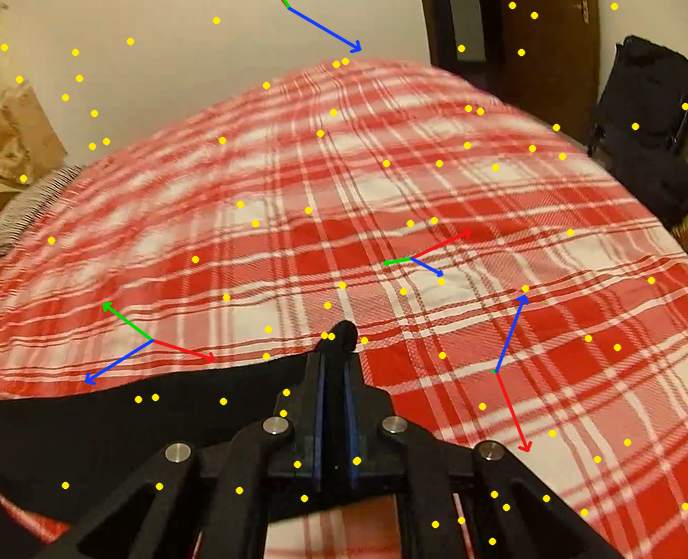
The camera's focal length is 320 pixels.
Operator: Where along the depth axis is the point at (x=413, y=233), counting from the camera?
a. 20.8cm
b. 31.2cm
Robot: b.
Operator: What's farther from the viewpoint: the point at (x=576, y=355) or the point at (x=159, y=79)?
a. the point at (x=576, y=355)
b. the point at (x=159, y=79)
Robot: b.
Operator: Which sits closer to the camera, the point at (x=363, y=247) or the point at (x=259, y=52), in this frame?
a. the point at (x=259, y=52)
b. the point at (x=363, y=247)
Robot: b.
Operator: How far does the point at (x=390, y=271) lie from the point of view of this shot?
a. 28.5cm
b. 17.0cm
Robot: a.
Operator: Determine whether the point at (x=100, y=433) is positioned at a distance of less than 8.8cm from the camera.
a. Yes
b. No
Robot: b.
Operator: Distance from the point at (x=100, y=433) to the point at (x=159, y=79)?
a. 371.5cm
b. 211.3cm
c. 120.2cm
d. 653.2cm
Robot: b.
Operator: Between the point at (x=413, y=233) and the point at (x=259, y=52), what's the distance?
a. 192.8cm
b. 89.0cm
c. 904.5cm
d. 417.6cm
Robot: a.
